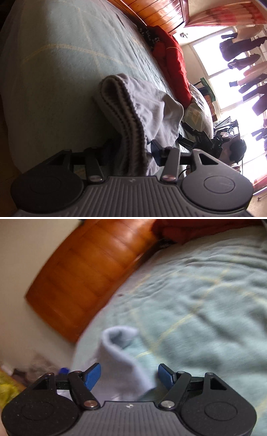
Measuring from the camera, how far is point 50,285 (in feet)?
2.317

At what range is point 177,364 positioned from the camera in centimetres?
13.8

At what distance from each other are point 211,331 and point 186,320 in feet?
0.160

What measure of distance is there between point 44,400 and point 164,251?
2.596 ft

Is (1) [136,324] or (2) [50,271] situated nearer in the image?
(1) [136,324]

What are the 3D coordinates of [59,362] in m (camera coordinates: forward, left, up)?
(0.980, 0.645, -0.298)

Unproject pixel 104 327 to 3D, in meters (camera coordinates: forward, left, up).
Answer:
(0.447, 0.102, 0.002)

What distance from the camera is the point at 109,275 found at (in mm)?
767

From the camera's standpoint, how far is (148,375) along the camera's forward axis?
0.156 meters

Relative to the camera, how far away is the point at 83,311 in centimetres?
79.4

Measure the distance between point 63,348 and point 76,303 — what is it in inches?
17.22

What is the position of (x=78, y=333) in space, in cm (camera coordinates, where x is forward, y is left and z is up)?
(82.3, 37.2, -3.7)

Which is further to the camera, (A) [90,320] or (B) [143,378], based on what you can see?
(A) [90,320]

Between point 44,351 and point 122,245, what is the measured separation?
1.028 meters

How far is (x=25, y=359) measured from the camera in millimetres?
871

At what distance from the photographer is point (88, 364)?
0.329 m

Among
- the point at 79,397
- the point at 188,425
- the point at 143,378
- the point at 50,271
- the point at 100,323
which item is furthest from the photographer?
the point at 50,271

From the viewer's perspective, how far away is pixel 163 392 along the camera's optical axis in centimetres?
12.1

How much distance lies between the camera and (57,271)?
69.5 cm

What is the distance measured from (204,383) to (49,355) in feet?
3.865

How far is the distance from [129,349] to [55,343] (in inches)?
37.27

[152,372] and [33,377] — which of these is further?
[33,377]

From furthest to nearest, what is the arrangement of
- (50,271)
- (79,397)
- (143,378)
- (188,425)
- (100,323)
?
(50,271) > (100,323) > (143,378) > (79,397) > (188,425)
